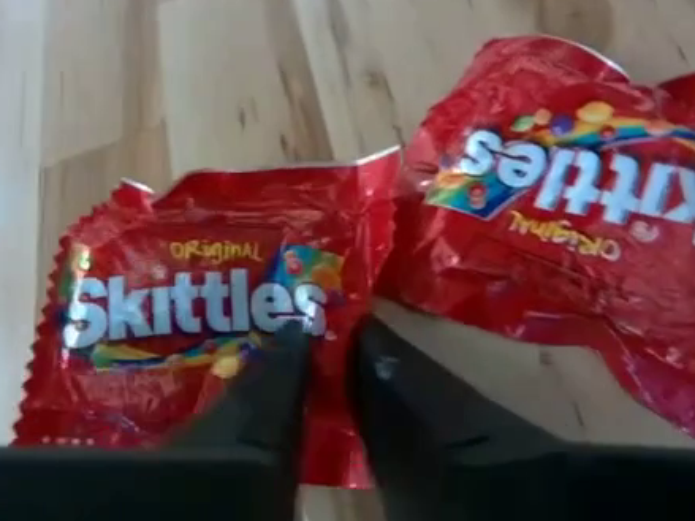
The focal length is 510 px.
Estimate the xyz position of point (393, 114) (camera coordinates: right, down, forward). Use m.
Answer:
(0.009, -0.031, 0.110)

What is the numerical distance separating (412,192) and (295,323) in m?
0.033

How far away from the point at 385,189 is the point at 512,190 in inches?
0.87

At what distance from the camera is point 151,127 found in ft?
0.394

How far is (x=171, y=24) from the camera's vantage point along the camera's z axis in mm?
129

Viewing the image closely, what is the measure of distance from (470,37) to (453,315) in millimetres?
61

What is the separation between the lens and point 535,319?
0.297 feet

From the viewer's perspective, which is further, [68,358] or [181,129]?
[181,129]

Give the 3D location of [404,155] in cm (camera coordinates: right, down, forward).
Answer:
(1.1, -2.0, 10.2)

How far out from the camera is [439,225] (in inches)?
3.71

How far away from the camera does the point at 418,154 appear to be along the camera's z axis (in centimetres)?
10.0

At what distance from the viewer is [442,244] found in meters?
0.094

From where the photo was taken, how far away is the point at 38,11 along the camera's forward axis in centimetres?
14.0

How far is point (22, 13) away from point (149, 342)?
0.116m

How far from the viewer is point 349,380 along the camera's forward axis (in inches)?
3.88

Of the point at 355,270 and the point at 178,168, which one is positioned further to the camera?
the point at 178,168

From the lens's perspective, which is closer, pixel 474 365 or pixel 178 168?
pixel 474 365

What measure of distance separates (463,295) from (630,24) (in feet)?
0.214

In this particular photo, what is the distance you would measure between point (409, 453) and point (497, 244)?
39 millimetres

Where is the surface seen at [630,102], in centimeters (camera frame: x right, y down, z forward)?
(4.7, -2.6, 9.0)

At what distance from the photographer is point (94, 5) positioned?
136 mm
